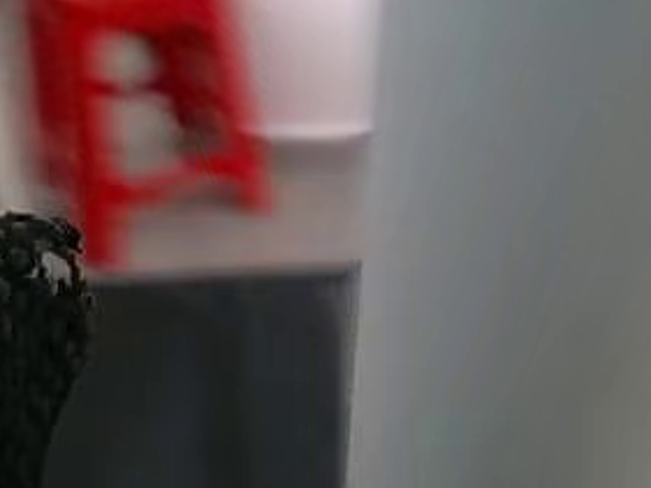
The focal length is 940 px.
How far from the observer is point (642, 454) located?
65mm

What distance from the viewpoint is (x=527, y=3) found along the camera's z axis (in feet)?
0.188

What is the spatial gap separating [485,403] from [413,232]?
0.043ft

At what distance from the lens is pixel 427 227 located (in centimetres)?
6.2

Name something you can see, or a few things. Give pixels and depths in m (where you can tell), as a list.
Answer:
- leg (640,128): 0.059 m
- red stool (147,38)

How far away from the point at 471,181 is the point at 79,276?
0.149 feet

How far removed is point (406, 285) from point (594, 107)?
17 mm

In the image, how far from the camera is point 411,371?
6.8 centimetres

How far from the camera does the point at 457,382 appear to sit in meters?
0.066

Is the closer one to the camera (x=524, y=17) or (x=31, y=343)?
(x=524, y=17)

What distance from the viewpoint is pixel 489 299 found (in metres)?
0.062

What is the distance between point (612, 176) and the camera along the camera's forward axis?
0.059 meters

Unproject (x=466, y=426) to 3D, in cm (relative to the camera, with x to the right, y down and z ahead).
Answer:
(1.0, 1.3, 6.7)

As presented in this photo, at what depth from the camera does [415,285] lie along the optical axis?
0.211ft

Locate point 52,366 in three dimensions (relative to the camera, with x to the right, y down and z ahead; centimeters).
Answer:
(-2.5, 1.1, 8.3)
